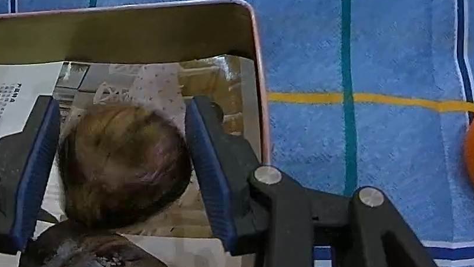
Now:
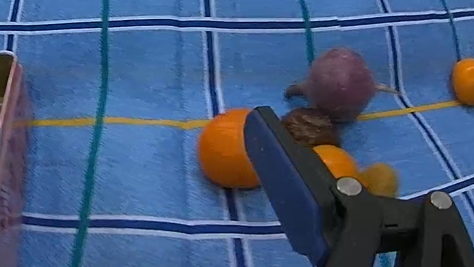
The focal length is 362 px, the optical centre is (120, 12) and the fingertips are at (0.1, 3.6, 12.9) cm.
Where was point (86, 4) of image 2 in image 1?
out of view
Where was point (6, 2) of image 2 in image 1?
out of view
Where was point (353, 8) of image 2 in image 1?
out of view
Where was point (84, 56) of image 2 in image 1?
[318, 5]
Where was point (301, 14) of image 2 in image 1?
out of view
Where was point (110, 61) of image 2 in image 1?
[353, 14]
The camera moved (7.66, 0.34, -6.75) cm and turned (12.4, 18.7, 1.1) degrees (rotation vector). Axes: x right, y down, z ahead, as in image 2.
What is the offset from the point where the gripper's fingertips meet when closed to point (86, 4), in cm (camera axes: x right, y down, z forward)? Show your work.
In image 1: out of view, so can't triangulate
Depth by eye ≈ 29.1 cm
Right of the camera = (x - centre x) × depth / focal length = (86 - 120) × 29.1 / 362 = -2.7 cm
Down from the camera = (y - centre y) × depth / focal length = (4 - 12) × 29.1 / 362 = -0.6 cm
Offset = (right, down, depth) - fingertips = (-2.7, -0.6, 29.1) - (0.1, 3.6, 12.9) = (-2.8, -4.2, 16.2) cm
Between the fingers? no
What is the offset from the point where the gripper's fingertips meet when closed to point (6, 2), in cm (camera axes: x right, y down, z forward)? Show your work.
In image 1: out of view, so can't triangulate
Depth by eye ≈ 30.4 cm
Right of the camera ≈ -9.9 cm
Down from the camera ≈ -0.9 cm
Offset = (right, down, depth) - fingertips = (-9.9, -0.9, 30.4) - (0.1, 3.6, 12.9) = (-10.0, -4.5, 17.5) cm
Between the fingers? no
